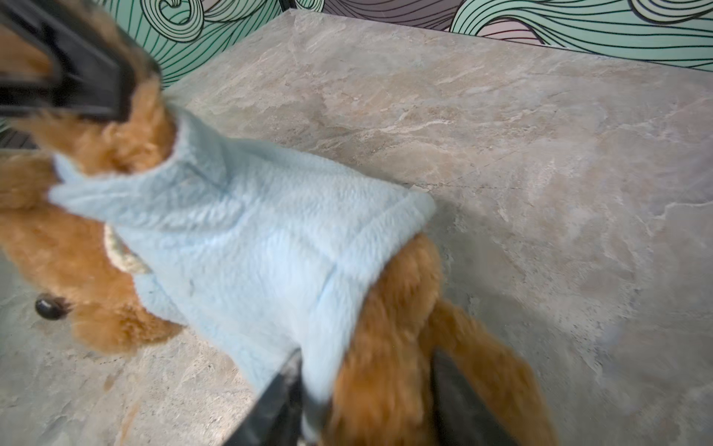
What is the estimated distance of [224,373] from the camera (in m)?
0.20

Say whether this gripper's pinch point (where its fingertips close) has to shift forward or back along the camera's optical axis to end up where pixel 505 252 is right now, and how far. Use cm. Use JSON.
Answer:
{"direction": "forward", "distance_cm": 12.5}

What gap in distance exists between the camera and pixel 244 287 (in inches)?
3.33

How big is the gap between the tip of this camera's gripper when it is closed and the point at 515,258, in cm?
17.8

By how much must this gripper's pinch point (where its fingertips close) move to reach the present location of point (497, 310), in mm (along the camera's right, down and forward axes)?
(103, 16, 102)

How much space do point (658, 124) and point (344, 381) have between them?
39.5 centimetres

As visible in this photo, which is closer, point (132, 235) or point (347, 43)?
point (132, 235)

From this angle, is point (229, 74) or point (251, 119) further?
point (229, 74)

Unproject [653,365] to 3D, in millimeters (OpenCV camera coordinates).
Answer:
(188, 91, 164)

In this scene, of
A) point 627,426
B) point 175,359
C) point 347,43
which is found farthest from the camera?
point 347,43

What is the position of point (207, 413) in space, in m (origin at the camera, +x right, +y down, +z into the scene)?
(-0.122, 0.139, 0.191)

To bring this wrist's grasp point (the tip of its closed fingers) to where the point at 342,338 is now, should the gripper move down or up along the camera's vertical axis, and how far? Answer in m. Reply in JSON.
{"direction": "up", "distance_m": 0.019}

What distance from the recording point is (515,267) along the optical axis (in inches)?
8.34

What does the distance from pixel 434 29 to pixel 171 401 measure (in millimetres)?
586

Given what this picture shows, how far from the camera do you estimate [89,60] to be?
0.06m

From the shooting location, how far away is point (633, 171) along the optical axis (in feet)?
0.79

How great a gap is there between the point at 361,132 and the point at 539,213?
0.723 feet

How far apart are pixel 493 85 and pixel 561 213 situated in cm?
20.1

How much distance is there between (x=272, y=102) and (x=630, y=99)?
47.8 cm

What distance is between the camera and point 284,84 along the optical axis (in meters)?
0.44

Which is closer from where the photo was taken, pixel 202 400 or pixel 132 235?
pixel 132 235

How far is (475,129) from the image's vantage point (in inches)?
11.97

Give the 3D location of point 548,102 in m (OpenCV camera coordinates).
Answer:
(0.223, -0.135, 0.308)

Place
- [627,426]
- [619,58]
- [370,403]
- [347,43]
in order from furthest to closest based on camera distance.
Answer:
[347,43], [619,58], [627,426], [370,403]

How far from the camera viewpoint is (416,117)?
332 millimetres

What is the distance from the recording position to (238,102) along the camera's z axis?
16.90 inches

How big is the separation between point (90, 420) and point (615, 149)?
1.733 feet
